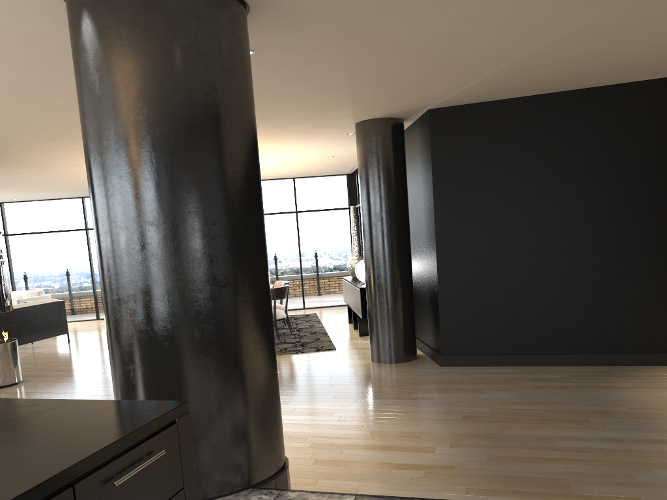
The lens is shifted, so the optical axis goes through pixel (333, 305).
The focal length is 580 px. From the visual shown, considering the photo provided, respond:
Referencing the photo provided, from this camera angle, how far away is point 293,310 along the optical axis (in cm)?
1213

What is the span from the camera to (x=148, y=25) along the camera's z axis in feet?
8.64

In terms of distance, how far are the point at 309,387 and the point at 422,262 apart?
6.83 feet

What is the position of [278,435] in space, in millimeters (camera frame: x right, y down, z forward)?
(-308, 728, 3215)

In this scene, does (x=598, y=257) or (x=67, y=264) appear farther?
(x=67, y=264)

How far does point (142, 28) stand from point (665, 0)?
298cm

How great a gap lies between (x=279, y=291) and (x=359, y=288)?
1324 mm

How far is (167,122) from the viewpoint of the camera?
2699 mm

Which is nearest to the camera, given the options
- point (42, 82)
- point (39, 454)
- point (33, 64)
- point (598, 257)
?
point (39, 454)

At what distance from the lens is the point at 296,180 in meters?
11.8

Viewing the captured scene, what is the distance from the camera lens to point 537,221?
5.82 metres

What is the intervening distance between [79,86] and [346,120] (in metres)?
3.93

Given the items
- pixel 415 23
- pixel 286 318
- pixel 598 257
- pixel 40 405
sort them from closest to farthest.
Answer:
pixel 40 405 < pixel 415 23 < pixel 598 257 < pixel 286 318

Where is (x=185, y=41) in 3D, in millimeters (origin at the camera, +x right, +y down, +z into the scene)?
(-694, -1238, 2705)

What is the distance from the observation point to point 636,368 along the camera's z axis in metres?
5.64

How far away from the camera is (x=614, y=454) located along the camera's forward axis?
366 centimetres

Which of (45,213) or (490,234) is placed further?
(45,213)

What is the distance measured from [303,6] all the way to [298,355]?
4900 millimetres

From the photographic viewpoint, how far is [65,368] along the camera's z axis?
303 inches

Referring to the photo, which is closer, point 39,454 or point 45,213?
point 39,454

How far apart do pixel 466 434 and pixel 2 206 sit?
12052 mm

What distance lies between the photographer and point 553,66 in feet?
15.3

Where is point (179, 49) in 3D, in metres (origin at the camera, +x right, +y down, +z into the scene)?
(-0.72, -1.20, 2.69)
